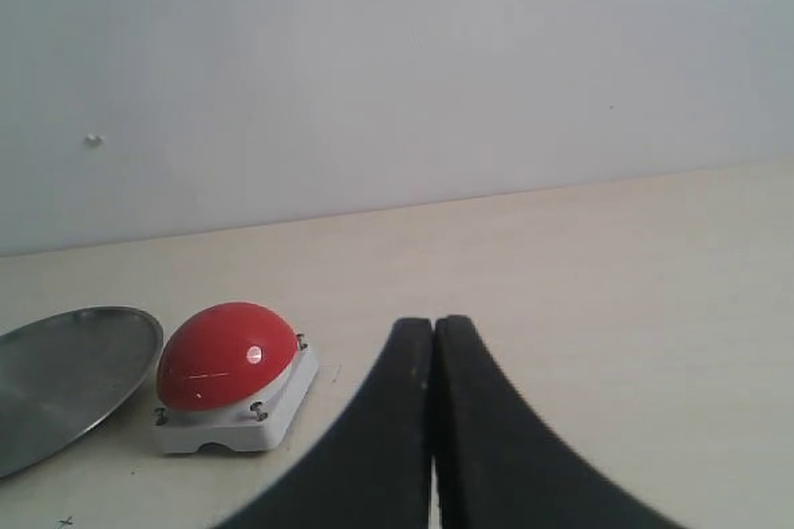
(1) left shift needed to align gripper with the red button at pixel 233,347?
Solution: yes
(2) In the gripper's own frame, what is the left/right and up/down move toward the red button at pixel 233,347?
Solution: Move the gripper 119 millimeters to the left and 168 millimeters down.
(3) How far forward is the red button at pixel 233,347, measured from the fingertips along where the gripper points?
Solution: About 253 millimeters along the axis.
